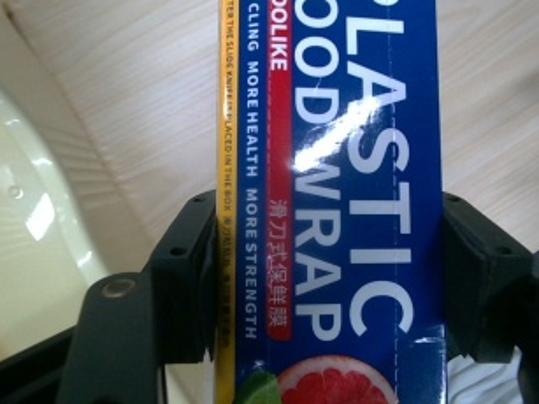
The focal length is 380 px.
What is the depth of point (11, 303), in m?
0.30
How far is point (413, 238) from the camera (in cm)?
8.7
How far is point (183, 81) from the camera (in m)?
0.32
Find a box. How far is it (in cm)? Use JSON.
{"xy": [332, 329], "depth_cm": 8.3}
